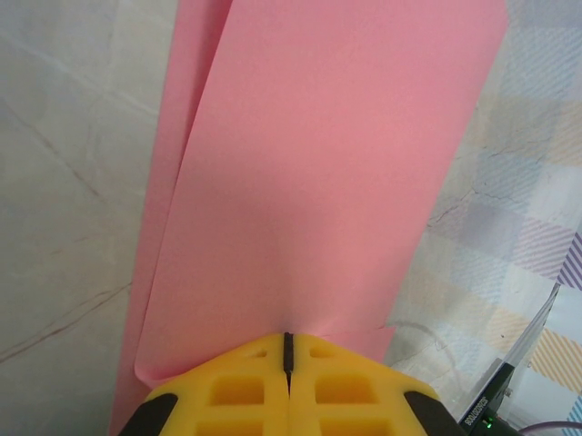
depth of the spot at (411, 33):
87 millimetres
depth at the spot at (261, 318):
84 millimetres
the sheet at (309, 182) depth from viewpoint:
80 millimetres
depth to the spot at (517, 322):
372 millimetres
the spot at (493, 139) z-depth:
148 millimetres
